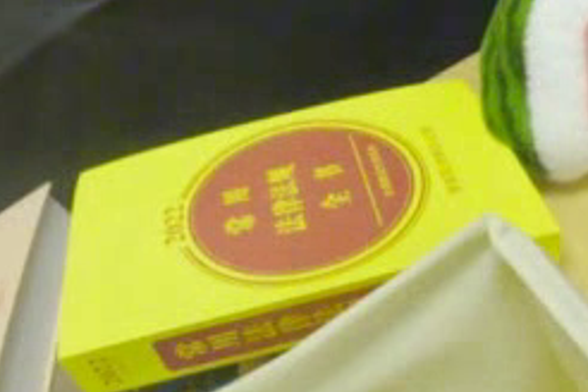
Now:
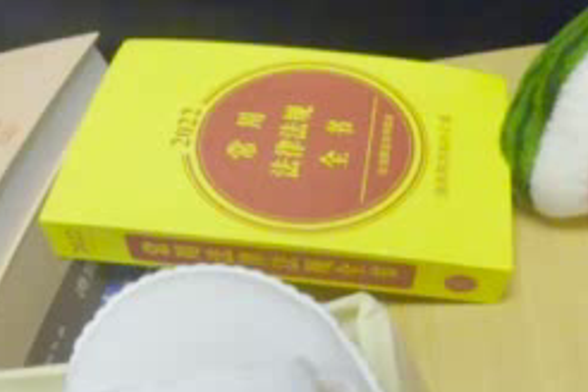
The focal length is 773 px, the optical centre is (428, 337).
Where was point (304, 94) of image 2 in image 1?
[279, 156]
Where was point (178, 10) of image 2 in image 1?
[119, 140]
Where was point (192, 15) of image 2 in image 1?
[135, 138]
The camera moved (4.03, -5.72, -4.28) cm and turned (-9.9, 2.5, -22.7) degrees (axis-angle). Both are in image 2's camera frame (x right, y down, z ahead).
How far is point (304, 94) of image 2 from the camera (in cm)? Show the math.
Same point in image 1: (279, 156)
Lens distortion: too large to triangulate
Depth by eye ≈ 45.2 cm
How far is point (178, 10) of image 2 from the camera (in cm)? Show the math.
Same point in image 1: (119, 140)
Lens distortion: too large to triangulate
Depth by eye ≈ 60.1 cm
